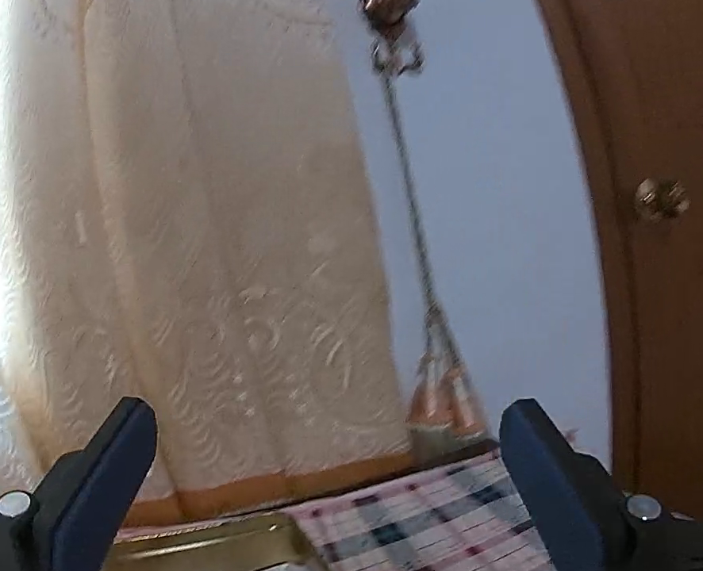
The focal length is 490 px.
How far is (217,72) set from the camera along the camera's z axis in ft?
1.109

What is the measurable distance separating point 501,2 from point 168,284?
1.727 ft

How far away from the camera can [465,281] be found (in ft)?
1.629

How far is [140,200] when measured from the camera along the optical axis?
0.330m

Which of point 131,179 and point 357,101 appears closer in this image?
point 131,179

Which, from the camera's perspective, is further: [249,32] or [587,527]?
[249,32]

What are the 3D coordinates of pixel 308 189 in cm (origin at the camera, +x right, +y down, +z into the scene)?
(-3.3, -7.4, 37.2)

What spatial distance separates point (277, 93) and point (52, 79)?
182 millimetres

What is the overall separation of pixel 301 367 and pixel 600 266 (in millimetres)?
421

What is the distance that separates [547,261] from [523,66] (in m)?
0.244

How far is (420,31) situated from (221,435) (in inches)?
18.02

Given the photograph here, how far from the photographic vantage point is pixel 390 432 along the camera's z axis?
41.7 cm

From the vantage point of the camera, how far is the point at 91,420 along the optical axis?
33.2cm

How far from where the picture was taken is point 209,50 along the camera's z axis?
1.094 feet

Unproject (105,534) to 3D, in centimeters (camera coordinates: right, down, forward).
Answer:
(-4.6, 4.8, 7.5)

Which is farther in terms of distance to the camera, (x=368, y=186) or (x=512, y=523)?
(x=368, y=186)

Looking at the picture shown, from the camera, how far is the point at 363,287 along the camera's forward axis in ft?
1.289

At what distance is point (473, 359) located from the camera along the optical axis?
1.637ft

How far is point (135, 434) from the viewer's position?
0.094 meters

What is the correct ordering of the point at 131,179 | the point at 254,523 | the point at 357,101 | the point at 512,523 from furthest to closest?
1. the point at 357,101
2. the point at 131,179
3. the point at 512,523
4. the point at 254,523

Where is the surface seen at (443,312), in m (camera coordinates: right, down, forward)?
(0.093, 0.028, 0.485)

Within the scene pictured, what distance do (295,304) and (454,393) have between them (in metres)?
0.200

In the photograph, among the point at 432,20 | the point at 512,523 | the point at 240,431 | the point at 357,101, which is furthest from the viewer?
the point at 432,20
